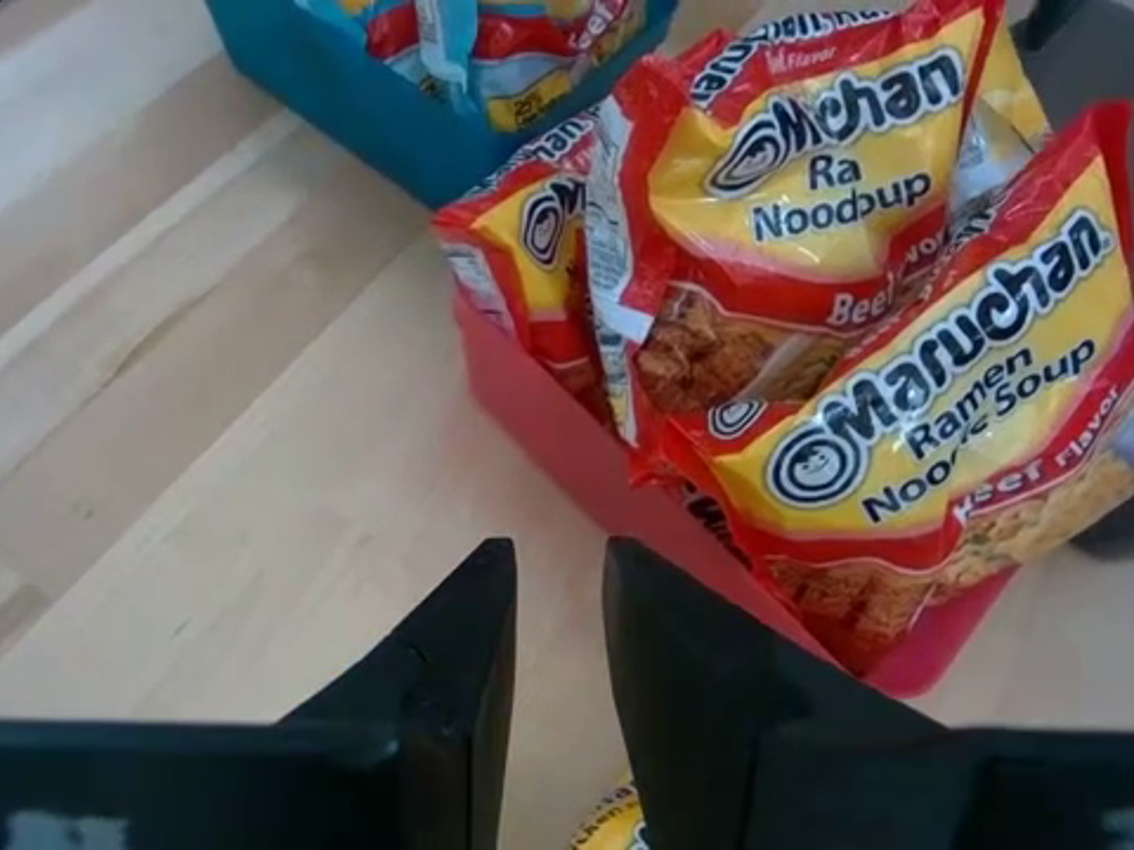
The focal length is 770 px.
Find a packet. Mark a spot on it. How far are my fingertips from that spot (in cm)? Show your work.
Where the fingertips would meet: at (554, 567), depth ≈ 11.0 cm
Packet: at (898, 485), depth ≈ 18.2 cm
Forward = object depth - fingertip depth = 18.2 - 11.0 = 7.2 cm
Right of the fingertips ≈ 8.9 cm
Down from the fingertips ≈ -0.7 cm
Distance = √(forward² + right² + down²) = √(7.2² + 8.9² + (-0.7)²) = 11.5 cm
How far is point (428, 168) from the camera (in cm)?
31.1
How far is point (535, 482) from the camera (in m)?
0.285
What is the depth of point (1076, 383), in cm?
18.6
